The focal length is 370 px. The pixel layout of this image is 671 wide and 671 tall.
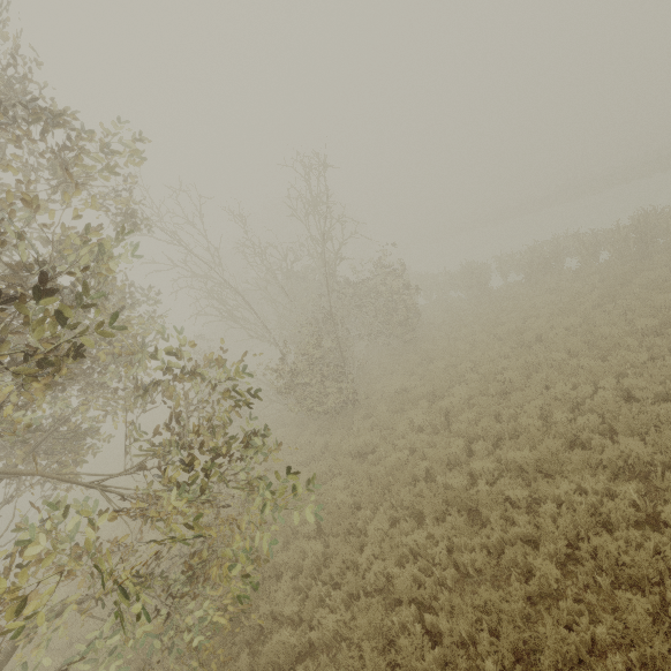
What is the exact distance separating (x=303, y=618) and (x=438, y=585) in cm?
269

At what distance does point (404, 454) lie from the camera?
1030 cm

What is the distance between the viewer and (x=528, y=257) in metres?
21.5

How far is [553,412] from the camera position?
377 inches

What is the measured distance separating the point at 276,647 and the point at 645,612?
18.8ft

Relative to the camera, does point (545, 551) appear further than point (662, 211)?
No

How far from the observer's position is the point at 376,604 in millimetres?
6644

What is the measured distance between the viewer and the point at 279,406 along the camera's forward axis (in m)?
19.5

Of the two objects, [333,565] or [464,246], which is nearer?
[333,565]

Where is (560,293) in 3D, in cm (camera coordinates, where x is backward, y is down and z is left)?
(-1710, -197, -1049)

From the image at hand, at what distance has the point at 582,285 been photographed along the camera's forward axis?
1660 cm

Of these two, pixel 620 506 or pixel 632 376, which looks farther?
pixel 632 376

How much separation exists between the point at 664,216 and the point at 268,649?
22.4 metres

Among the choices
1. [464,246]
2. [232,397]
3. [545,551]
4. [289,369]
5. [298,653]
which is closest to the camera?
[232,397]

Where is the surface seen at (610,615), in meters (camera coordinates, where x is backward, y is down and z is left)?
(-5.52, 4.07, -4.02)

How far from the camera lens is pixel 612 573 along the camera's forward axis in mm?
5879

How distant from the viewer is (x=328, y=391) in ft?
45.7

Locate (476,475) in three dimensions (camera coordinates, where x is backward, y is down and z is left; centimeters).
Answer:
(-900, 336, -340)

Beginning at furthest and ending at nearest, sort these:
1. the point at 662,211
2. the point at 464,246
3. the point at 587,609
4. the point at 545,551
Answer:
the point at 464,246, the point at 662,211, the point at 545,551, the point at 587,609

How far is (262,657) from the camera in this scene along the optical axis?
659 cm

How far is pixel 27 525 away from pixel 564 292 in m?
18.8

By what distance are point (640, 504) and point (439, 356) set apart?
9.78 m
